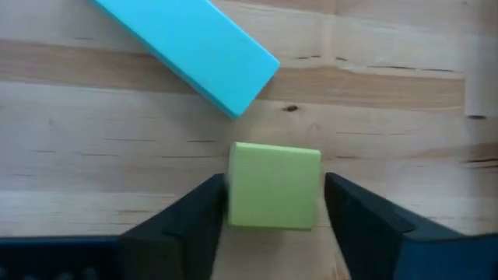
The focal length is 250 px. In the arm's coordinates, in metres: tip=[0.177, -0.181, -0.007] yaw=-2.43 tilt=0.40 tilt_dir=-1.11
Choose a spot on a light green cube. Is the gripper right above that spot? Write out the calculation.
Light green cube: at (274, 185)
Going straight down, the gripper lands at: (278, 183)
Offset right in the image ≈ -0.005 m
Offset up in the image ≈ 0.002 m
Image right, in the arm's axes = (cos(yaw), sin(yaw)) = (cos(-2.43), sin(-2.43)) = (-0.757, -0.653)
Image up, in the arm's axes = (-sin(yaw), cos(yaw)) = (0.653, -0.757)
Move = offset right × image right + offset up × image up = -0.005 × (-0.757, -0.653) + 0.002 × (0.653, -0.757) = (0.005, 0.002) m
New position = tip + move = (0.177, -0.181) + (0.005, 0.002) = (0.182, -0.179) m
Distance to move = √(0.005² + 0.002²) = 0.005 m
Lined up (within 0.02 m)? 0.005 < 0.02, so yes
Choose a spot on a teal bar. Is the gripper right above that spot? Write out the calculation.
Teal bar: at (187, 47)
Going straight down, the gripper lands at: (278, 183)
Offset right in the image ≈ -0.037 m
Offset up in the image ≈ 0.055 m
Image right, in the arm's axes = (cos(yaw), sin(yaw)) = (cos(-2.43), sin(-2.43)) = (-0.757, -0.653)
Image up, in the arm's axes = (-sin(yaw), cos(yaw)) = (0.653, -0.757)
Move = offset right × image right + offset up × image up = -0.037 × (-0.757, -0.653) + 0.055 × (0.653, -0.757) = (0.064, -0.017) m
New position = tip + move = (0.177, -0.181) + (0.064, -0.017) = (0.241, -0.198) m
Distance to move = √(0.064² + (-0.017)²) = 0.066 m
Lined up (within 0.02 m)? 0.066 ≥ 0.02, so no
